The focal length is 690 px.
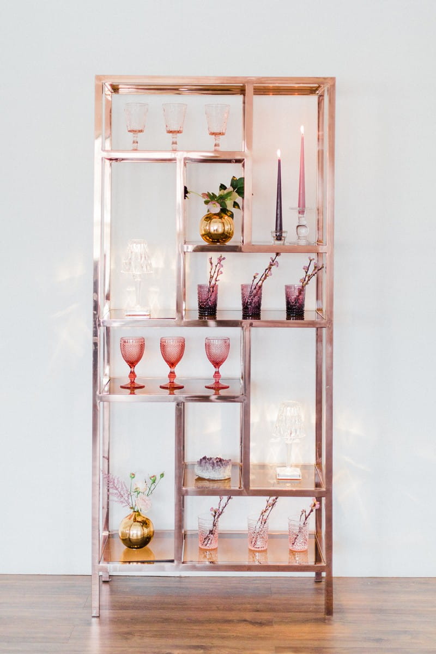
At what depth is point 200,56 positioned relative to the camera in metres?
2.66

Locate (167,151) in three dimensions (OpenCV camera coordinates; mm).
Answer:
(-173, -603, 2363)

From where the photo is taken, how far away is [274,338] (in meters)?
2.75

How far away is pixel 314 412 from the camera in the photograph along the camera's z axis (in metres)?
2.78

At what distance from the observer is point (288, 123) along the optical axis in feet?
8.84

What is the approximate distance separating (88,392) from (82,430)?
16 centimetres

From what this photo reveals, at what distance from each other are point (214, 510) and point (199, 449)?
0.90 ft

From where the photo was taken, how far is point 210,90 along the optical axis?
2.59 meters

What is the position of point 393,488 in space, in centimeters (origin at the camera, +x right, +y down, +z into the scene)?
(71, 65, 278)

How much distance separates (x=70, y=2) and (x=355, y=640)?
2548 mm

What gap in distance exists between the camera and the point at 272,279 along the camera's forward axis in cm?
274

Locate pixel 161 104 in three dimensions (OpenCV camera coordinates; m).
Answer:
(-0.22, -0.87, 2.70)

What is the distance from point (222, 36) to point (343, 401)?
4.94 feet

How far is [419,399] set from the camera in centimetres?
275

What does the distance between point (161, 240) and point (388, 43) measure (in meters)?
1.16

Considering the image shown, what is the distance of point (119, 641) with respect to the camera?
2266mm

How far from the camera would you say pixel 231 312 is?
2637 millimetres

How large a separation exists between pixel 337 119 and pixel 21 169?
1253 mm
